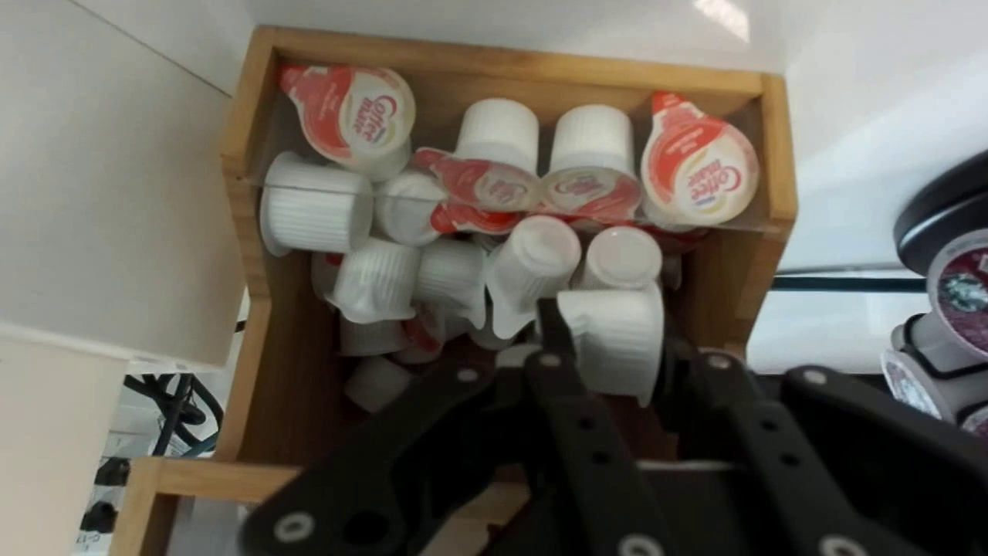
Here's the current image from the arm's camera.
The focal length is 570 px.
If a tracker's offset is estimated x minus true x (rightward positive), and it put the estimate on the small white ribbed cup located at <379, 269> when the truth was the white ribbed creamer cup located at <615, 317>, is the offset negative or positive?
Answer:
Negative
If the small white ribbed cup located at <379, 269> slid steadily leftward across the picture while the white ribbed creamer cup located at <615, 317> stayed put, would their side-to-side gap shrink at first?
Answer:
No
